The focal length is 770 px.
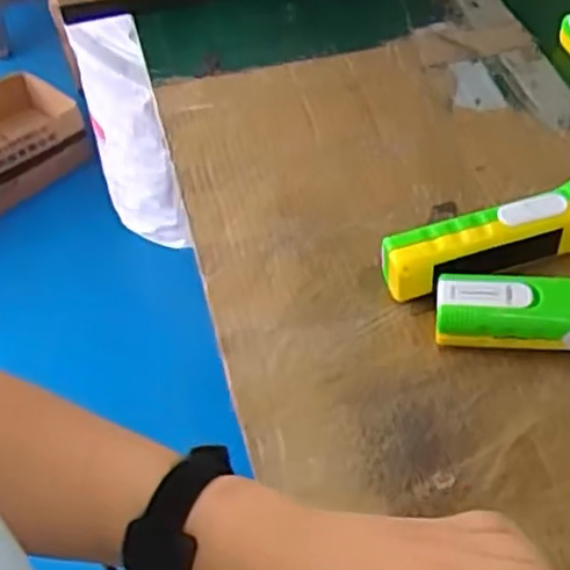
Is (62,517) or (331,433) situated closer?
(62,517)

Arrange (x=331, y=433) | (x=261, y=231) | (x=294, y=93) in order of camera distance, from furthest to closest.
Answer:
(x=294, y=93), (x=261, y=231), (x=331, y=433)

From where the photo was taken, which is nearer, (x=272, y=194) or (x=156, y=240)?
(x=272, y=194)

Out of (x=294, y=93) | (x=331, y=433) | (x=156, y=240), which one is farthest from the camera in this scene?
(x=156, y=240)

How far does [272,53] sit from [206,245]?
0.24m

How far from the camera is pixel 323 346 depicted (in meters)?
0.49

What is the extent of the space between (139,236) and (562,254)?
41.50 inches

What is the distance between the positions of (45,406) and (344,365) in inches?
6.75

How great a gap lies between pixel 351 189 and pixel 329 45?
200mm

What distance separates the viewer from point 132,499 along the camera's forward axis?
0.39m

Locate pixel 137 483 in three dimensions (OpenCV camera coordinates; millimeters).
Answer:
(-70, 96, 393)

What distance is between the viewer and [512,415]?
1.484 feet

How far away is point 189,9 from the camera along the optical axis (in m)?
0.71

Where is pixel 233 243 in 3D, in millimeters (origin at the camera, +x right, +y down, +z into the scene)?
(-33, -29, 547)

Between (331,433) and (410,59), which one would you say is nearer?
(331,433)

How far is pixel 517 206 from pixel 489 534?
0.23 meters

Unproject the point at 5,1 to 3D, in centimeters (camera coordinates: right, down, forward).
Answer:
(-58.8, -60.7, 173.2)

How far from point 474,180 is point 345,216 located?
104 millimetres

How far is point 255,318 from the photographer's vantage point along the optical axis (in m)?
0.51

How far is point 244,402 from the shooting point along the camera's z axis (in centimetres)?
47.6

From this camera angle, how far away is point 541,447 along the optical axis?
435 millimetres

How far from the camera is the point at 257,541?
353 mm

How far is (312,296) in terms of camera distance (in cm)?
51.8
